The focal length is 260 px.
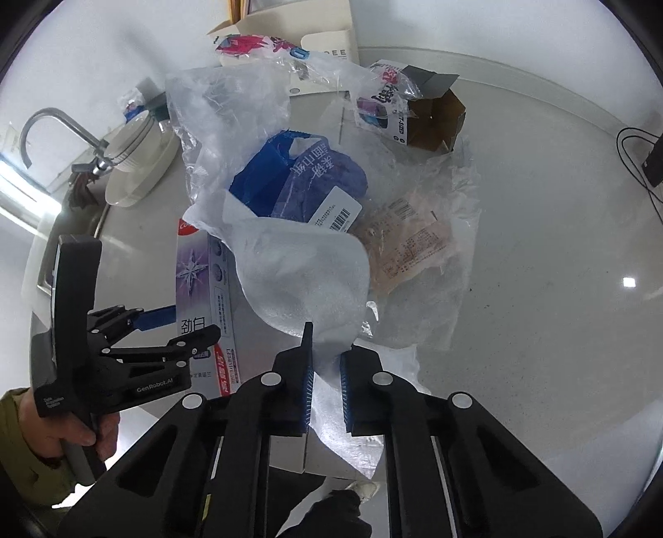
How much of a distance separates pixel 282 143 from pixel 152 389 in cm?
19.9

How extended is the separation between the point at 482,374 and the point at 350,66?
315 millimetres

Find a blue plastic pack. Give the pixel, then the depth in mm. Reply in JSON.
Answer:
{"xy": [307, 182], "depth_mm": 179}

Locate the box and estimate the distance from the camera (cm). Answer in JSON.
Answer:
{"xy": [195, 269], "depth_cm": 23.0}

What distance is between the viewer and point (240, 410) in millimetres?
63

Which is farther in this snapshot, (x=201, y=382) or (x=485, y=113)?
(x=485, y=113)

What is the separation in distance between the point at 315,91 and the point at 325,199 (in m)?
0.27

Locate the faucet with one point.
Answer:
(81,132)

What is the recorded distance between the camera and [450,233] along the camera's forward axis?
0.767 ft

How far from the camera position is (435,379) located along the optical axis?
0.650ft

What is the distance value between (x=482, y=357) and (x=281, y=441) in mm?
206

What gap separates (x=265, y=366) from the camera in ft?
0.75

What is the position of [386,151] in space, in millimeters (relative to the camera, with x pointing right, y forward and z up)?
(67, 275, 143)

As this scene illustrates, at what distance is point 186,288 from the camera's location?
22.6 centimetres

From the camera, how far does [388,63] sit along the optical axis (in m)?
0.23

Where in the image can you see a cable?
(638,166)

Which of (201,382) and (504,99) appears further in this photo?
(504,99)

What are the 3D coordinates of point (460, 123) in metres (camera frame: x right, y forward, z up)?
(0.136, 0.207, 0.154)

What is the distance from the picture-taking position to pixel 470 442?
4.8 centimetres

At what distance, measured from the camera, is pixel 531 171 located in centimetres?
23.5

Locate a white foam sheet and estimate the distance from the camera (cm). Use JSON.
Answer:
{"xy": [303, 273], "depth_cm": 11.3}

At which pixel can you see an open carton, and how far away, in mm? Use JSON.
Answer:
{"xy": [431, 120], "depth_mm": 217}

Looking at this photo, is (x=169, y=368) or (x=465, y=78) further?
(x=465, y=78)
